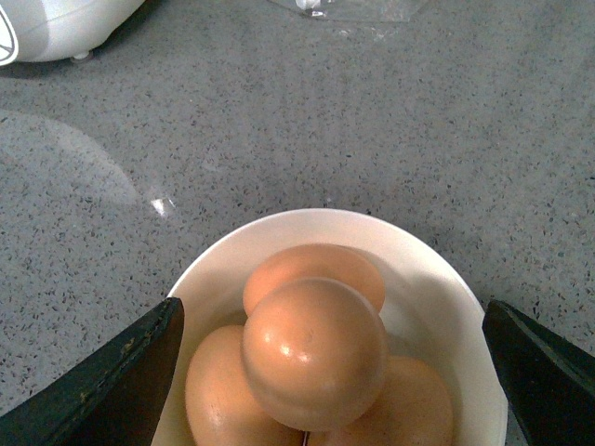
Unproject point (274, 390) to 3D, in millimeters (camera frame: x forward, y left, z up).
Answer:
(93, 6, -41)

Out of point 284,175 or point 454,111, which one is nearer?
point 284,175

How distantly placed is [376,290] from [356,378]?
0.055m

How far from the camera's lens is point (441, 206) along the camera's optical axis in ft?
0.670

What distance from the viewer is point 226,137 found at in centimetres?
24.4

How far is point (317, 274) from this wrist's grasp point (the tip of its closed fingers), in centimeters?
3.5

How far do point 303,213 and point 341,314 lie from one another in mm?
62

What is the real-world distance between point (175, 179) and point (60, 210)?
7.0cm

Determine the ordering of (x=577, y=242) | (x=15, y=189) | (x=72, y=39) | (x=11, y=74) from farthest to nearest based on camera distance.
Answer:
(x=11, y=74) → (x=72, y=39) → (x=15, y=189) → (x=577, y=242)

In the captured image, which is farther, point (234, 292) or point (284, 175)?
point (284, 175)

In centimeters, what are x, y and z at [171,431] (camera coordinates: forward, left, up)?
(11.9, 4.1, -6.6)

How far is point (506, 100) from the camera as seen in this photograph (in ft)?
0.810

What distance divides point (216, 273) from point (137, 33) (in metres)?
0.279

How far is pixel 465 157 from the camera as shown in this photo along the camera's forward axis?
8.74 inches

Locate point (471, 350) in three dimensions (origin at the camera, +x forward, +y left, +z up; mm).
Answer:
(123, -58, -41)

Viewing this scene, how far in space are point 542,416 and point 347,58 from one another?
26.6 centimetres

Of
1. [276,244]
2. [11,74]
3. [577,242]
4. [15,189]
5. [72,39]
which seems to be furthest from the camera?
[11,74]

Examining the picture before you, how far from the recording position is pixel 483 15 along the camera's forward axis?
0.993 ft

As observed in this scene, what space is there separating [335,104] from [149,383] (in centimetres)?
21.9

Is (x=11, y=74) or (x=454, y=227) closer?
(x=454, y=227)

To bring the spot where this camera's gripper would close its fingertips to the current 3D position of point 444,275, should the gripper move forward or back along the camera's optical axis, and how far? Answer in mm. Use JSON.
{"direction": "forward", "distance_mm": 32}

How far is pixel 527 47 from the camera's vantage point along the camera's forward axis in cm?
27.6

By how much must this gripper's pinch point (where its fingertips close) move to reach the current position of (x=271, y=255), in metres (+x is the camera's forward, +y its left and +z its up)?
(0.049, 0.019, 0.011)

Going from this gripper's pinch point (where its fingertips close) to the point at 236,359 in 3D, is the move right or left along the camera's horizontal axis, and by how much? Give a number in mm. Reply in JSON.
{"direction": "left", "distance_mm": 29}

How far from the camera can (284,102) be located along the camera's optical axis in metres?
0.259

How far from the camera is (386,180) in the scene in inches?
8.51

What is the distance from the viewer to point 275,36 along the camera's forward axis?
30.4 cm
